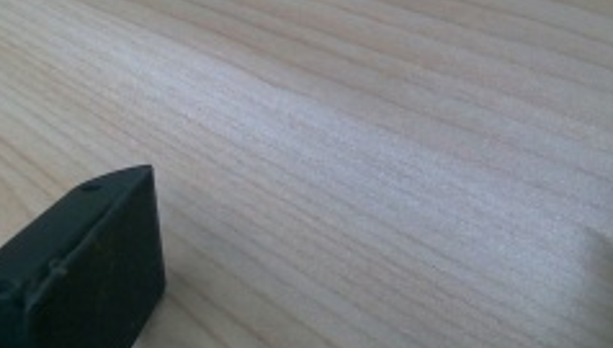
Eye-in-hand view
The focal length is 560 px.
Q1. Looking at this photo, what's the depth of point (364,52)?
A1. about 5.4 in

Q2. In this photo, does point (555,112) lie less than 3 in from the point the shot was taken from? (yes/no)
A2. no

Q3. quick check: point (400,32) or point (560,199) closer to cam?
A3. point (560,199)

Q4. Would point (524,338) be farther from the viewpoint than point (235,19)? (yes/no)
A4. no

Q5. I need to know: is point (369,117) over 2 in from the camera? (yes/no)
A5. yes

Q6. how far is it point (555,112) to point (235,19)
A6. about 3.2 in

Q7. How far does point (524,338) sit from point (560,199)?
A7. about 1.2 in

